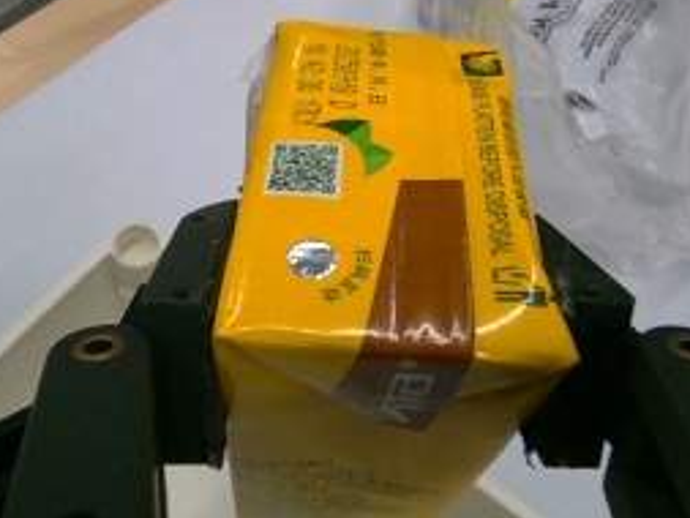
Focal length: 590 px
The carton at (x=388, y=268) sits 0.075m from the camera.
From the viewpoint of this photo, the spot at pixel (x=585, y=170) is 0.279m away.
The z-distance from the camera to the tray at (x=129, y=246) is 0.210m.
